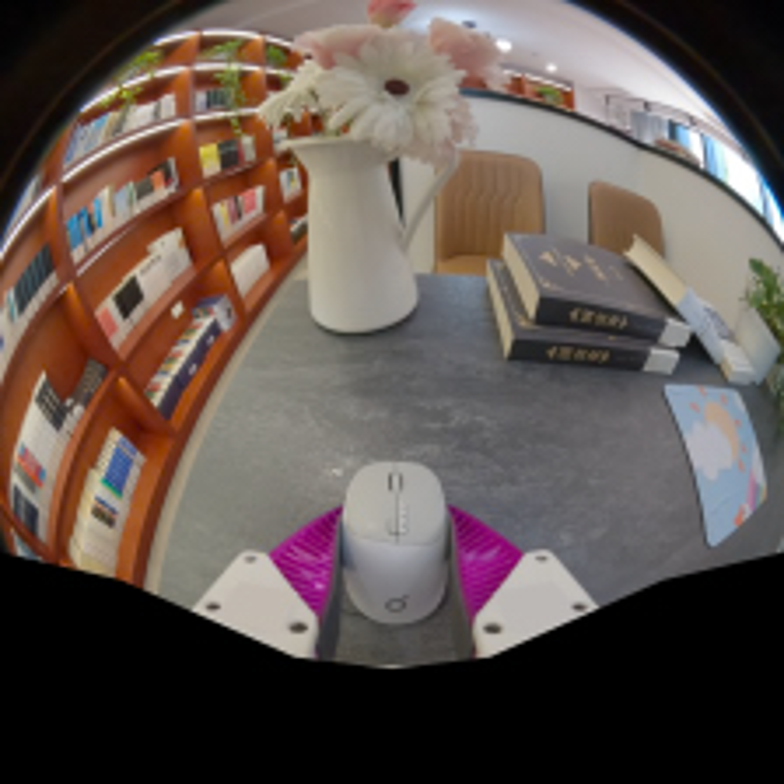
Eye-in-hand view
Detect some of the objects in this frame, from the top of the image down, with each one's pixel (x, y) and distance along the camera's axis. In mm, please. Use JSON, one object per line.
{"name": "brown leather chair", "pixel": [491, 194], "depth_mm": 905}
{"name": "white pitcher vase", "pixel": [362, 278], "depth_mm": 285}
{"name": "thick black book", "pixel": [561, 281], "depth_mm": 258}
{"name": "thick black book", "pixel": [523, 341], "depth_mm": 261}

